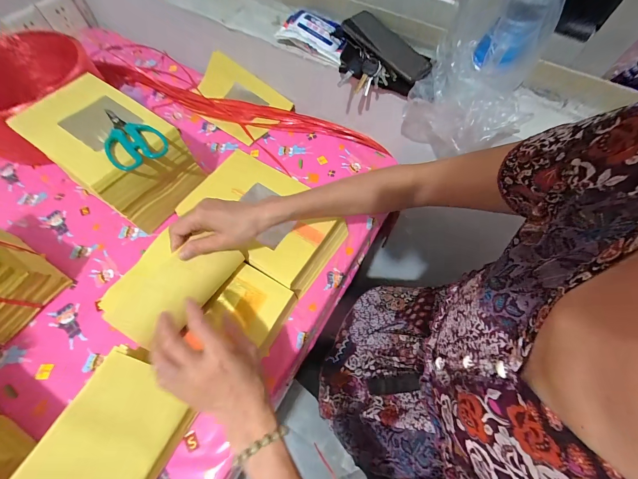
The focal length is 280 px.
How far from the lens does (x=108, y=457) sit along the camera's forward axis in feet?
0.993

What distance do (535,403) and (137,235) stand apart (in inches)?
23.52

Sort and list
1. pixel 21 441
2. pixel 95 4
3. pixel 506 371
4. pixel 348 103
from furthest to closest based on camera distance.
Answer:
pixel 95 4 → pixel 348 103 → pixel 21 441 → pixel 506 371

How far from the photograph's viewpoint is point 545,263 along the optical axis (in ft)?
0.750

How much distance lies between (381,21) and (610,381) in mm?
617

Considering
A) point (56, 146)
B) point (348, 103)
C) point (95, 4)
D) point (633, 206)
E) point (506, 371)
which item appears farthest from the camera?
point (95, 4)

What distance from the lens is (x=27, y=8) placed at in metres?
0.705

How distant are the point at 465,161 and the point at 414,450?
40.2cm

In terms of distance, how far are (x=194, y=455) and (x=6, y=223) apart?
1.808 ft

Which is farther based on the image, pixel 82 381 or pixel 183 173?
pixel 183 173

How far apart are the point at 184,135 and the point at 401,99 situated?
480 millimetres

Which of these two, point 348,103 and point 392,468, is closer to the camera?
point 392,468

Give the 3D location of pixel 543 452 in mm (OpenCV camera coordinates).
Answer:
(144, 136, 178)

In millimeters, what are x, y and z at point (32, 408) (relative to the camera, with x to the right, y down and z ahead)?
(-390, 229, 378)

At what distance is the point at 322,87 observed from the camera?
1.985 ft

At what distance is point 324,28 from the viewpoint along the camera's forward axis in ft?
1.826

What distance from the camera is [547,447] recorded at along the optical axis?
0.582 ft

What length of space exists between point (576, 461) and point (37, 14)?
126.5cm

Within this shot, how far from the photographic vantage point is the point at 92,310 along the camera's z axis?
450 mm

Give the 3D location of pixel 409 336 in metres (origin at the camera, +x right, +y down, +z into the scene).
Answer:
(0.157, 0.169, 0.485)

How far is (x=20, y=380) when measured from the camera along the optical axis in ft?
1.301

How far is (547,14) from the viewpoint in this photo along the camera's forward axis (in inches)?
14.03

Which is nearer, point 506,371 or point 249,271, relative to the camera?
point 506,371
